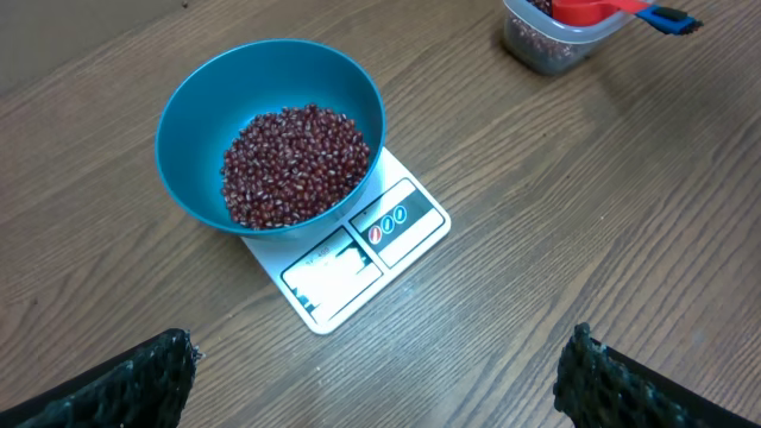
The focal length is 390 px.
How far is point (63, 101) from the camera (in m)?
0.424
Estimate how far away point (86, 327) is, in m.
0.326
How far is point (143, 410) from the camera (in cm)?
7.8
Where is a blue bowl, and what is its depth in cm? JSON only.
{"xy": [274, 75], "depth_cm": 34.3}
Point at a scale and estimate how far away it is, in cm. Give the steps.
Location: (331, 268)
Endpoints: (281, 289), (420, 185)
Size in pixels = √((420 - 281)² + (289 - 185)²) = 174 px
Physical size ≈ 15.0 cm
Distance = focal length × physical size / size in pixels = 390 × 15.0 / 174 = 33.6 cm
